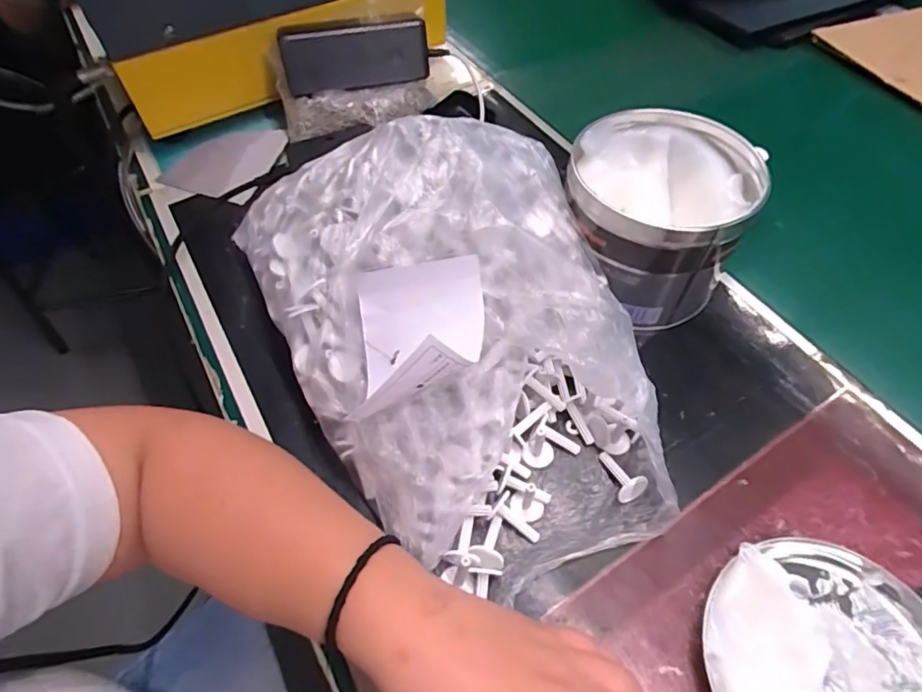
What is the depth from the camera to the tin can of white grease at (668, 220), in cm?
39.0
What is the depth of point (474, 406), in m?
0.273
